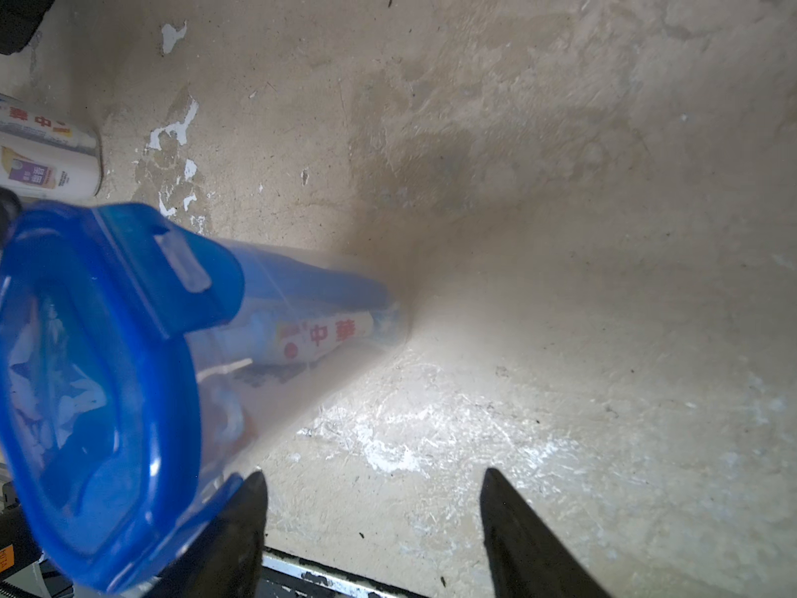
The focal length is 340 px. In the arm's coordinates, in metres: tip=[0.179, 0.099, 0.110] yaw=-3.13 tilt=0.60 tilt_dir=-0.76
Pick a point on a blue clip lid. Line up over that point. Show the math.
Blue clip lid: pixel (109, 281)
Where the gripper would land: (455, 385)
Error right in the image: about -0.038 m
Error up in the image: about 0.054 m
Image right, in the arm's axes = (cos(yaw), sin(yaw)) = (cos(-3.13), sin(-3.13)) = (-1.000, -0.012)
Image up, in the arm's axes = (-sin(yaw), cos(yaw)) = (0.012, -1.000)
Move = error right * image right + error up * image up = -0.038 * (-1.000, -0.012) + 0.054 * (0.012, -1.000) = (0.039, -0.054) m
Goal = tip + move = (0.179, 0.099) + (0.039, -0.054) = (0.218, 0.045) m
Length of the move = sqrt(0.039^2 + (-0.054)^2) = 0.067 m
Already lined up (within 0.02 m)? 0.067 >= 0.02, so no
